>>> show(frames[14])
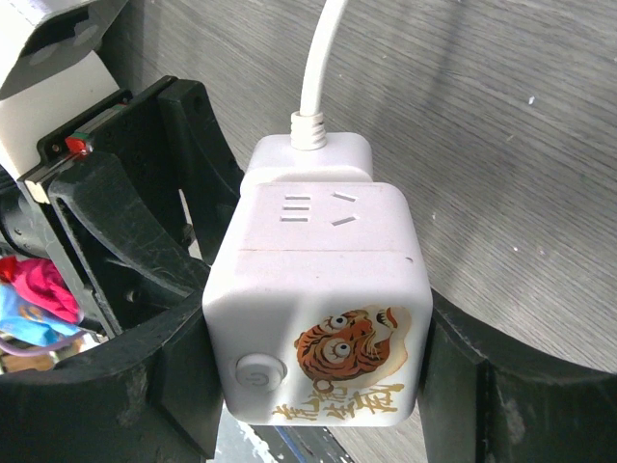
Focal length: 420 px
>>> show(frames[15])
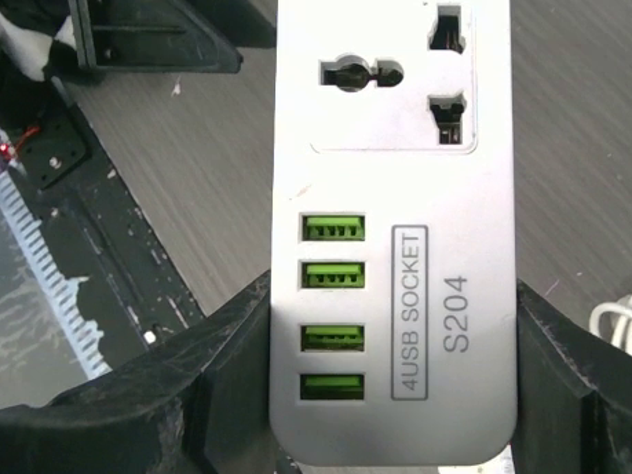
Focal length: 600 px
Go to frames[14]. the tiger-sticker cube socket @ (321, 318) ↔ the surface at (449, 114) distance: 14 centimetres
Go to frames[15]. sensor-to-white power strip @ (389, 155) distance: 12 centimetres
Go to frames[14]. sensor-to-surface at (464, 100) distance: 19 centimetres
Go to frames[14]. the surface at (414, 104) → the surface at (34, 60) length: 16 centimetres
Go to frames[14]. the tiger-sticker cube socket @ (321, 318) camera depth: 10 centimetres
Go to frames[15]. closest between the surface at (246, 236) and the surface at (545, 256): the surface at (545, 256)
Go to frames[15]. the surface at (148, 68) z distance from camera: 36 centimetres
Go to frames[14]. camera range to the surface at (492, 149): 19 centimetres
